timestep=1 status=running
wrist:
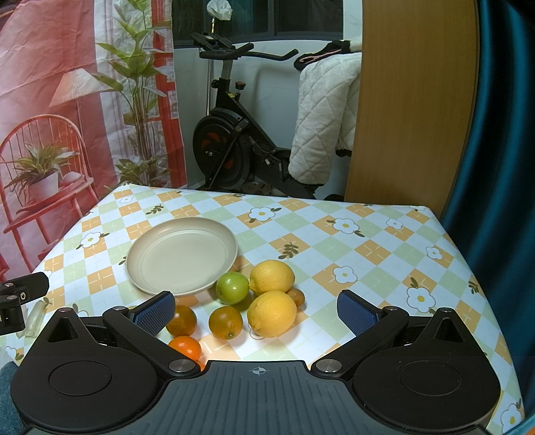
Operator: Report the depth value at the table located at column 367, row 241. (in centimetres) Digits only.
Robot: 45.8
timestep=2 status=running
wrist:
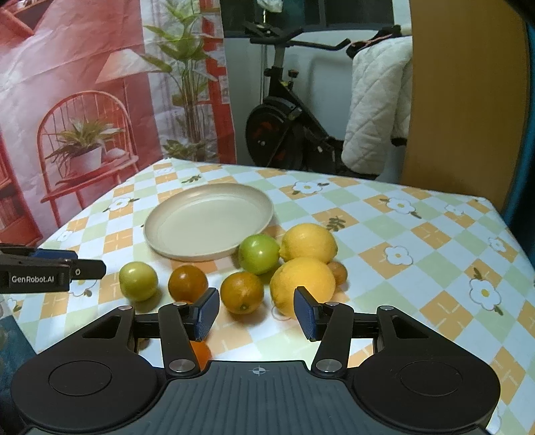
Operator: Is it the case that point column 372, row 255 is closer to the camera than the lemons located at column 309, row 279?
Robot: no
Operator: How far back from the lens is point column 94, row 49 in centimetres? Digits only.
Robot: 59.4
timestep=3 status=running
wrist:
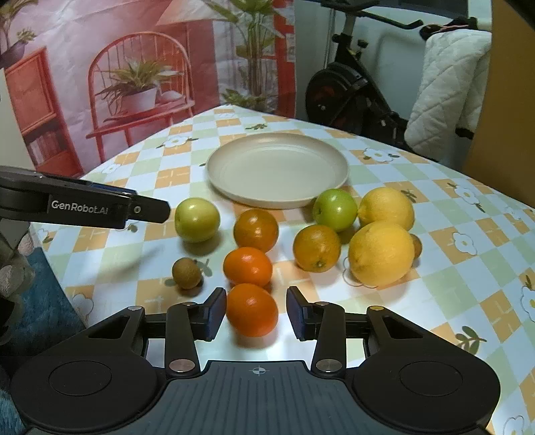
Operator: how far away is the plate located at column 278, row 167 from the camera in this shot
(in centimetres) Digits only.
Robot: 35.7
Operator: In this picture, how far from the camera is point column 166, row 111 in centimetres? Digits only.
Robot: 88.3
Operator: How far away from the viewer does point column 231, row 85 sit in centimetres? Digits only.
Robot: 93.2
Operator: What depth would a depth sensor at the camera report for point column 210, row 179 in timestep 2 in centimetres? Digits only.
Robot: 53.4
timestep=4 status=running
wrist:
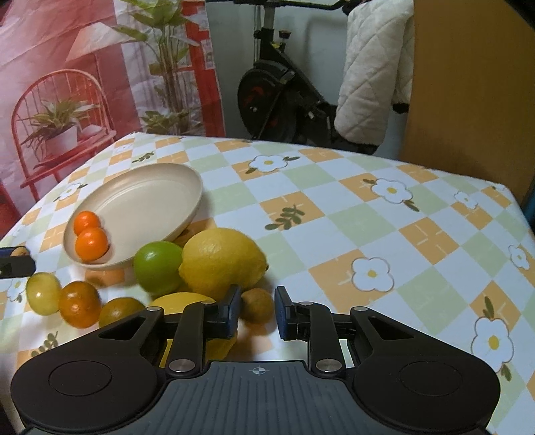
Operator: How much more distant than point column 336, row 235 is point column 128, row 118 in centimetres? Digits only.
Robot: 59.5
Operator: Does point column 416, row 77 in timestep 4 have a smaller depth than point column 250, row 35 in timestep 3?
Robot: yes
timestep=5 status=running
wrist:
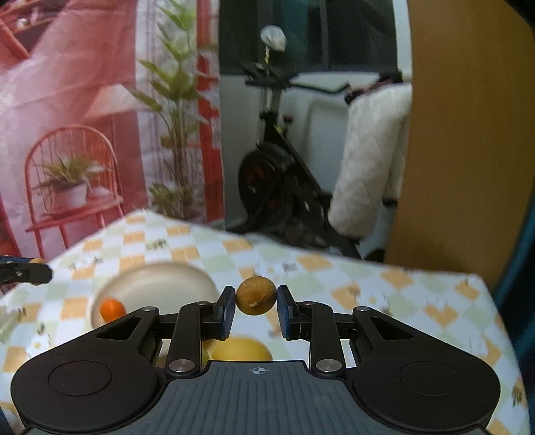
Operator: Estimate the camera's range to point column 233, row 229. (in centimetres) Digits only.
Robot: 157.6
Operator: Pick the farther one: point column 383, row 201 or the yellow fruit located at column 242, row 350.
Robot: point column 383, row 201
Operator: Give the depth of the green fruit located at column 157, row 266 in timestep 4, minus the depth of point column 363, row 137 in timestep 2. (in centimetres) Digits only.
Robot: -54.2
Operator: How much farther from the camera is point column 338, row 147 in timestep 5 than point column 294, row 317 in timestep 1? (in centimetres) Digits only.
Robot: 93.7
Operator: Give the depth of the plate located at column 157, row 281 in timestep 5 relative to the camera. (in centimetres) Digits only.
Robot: 38.9
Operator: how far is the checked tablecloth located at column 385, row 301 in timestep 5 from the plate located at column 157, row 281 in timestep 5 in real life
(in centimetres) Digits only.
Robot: 36.9
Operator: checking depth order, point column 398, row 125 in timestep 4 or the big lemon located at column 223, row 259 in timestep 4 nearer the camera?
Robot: big lemon located at column 223, row 259 in timestep 4
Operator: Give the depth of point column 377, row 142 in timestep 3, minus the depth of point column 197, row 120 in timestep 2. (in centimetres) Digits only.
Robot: -60.4
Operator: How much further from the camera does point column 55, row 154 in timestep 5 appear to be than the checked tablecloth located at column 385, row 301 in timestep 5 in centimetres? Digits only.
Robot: 34.0
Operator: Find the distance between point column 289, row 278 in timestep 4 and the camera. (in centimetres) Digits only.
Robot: 21.0
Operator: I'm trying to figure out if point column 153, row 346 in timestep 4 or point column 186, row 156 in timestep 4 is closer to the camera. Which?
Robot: point column 153, row 346 in timestep 4
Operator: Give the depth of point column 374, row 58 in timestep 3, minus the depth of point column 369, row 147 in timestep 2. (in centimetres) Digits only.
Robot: 32.7
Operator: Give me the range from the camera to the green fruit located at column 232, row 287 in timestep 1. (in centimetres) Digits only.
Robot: 33.3
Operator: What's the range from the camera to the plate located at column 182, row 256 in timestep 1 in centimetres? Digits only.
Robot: 43.0
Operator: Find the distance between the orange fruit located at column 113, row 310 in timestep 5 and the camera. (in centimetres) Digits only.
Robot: 29.1
